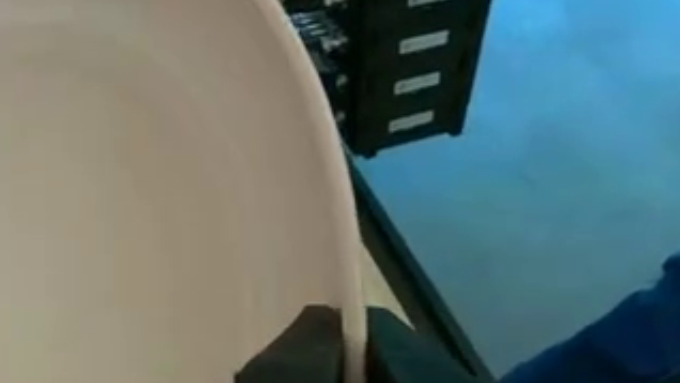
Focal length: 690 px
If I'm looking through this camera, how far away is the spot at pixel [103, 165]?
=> approximately 14.6 cm
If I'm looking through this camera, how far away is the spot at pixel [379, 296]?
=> approximately 33.3 cm
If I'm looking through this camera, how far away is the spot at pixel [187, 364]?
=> approximately 13.0 cm
